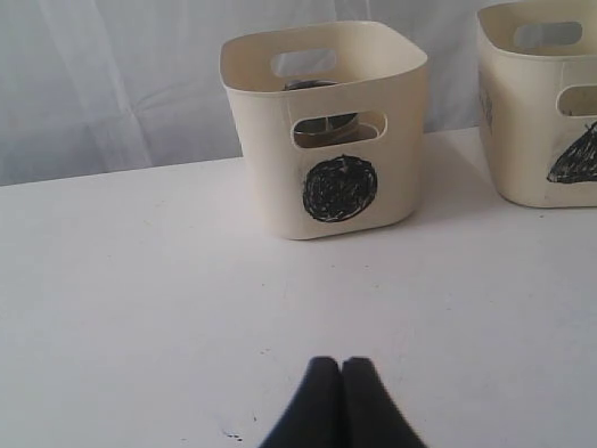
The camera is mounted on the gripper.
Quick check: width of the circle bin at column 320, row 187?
0.156 meters

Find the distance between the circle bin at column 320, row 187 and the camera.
0.486 meters

